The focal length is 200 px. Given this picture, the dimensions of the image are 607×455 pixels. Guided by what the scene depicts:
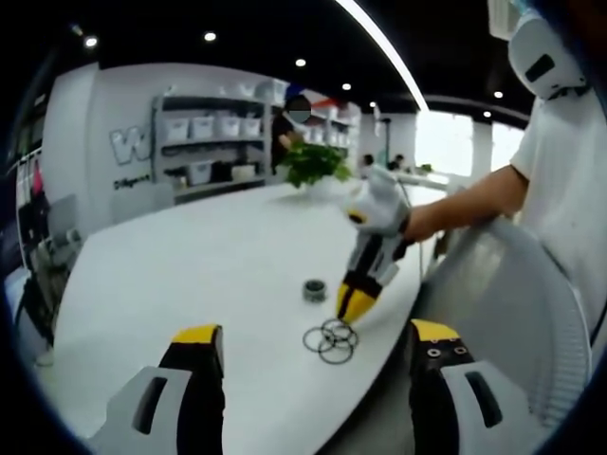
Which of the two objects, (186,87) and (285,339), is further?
(186,87)

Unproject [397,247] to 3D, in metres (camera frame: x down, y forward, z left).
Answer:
(0.019, 0.235, -0.109)

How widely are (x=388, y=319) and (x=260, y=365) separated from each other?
0.646ft

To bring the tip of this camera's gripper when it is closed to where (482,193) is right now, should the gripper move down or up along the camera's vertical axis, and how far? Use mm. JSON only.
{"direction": "up", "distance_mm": 123}

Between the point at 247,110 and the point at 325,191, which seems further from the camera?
the point at 247,110

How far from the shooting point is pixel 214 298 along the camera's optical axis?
315mm

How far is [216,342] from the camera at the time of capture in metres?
0.09

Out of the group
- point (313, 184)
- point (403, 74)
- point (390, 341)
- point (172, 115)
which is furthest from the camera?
point (403, 74)

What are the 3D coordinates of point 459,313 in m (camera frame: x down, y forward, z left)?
(0.107, 0.199, -0.199)

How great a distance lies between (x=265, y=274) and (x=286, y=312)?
0.12m

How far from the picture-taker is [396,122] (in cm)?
459.1

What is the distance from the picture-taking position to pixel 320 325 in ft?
0.89

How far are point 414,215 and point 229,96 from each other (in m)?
2.48

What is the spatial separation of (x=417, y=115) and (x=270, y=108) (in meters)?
4.07

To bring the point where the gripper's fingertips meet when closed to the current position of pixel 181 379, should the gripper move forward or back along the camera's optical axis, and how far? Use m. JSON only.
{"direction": "back", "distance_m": 0.066}

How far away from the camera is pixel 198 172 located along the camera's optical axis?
6.790 feet

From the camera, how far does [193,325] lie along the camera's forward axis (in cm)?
24.7

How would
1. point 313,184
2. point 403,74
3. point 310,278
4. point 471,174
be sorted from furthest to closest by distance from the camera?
point 471,174 > point 403,74 > point 313,184 > point 310,278

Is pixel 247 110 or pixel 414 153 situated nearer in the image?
pixel 247 110

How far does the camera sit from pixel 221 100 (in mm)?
1883

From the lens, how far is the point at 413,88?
2785mm

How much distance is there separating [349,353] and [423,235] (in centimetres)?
19.5

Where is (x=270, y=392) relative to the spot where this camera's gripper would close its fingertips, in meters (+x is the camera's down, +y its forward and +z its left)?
(0.117, 0.052, 0.047)

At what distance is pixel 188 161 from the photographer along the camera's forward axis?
2.19 m

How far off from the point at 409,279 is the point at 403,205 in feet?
0.68

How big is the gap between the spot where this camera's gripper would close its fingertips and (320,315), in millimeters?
188

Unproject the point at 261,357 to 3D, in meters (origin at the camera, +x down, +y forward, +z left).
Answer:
(0.157, 0.213, 0.061)
